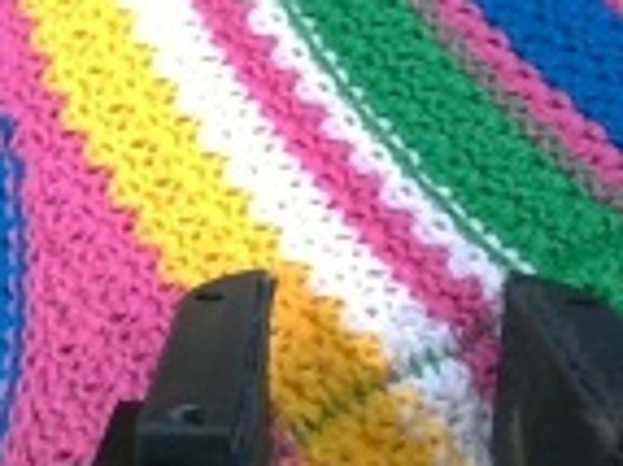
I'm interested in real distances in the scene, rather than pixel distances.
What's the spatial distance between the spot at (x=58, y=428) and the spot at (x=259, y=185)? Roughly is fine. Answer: About 3 cm, straight-line.
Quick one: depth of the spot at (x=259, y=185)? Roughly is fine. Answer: Depth: 11 cm.
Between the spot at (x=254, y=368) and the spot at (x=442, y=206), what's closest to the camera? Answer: Going with the spot at (x=254, y=368).
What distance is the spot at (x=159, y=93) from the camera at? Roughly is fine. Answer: 12 cm or so.
